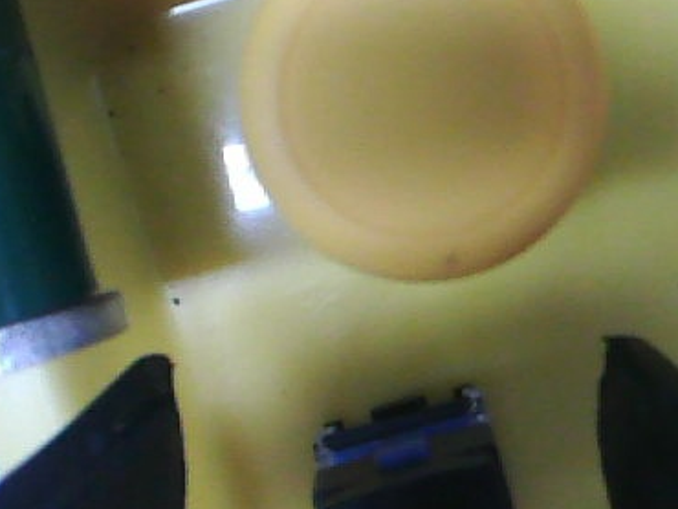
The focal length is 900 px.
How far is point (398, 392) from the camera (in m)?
0.169
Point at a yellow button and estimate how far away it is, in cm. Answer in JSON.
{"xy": [422, 86], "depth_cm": 9.1}
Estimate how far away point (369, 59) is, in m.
0.091
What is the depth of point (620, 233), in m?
0.170
